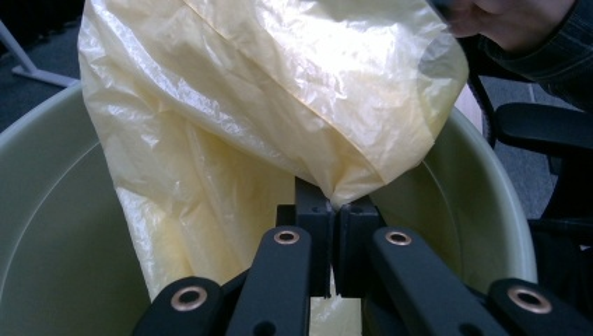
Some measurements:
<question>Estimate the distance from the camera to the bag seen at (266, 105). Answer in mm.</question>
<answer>Somewhere near 88 mm.</answer>
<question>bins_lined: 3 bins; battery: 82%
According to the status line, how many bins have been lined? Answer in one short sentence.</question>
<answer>3 bins have been lined.</answer>
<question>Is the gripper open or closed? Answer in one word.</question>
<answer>Closed</answer>
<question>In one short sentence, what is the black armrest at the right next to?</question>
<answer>The black armrest is next to the round green container.</answer>
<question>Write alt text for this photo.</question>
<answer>A black robotic gripper holds a thin, pale yellow plastic bag over a round, light green container.</answer>
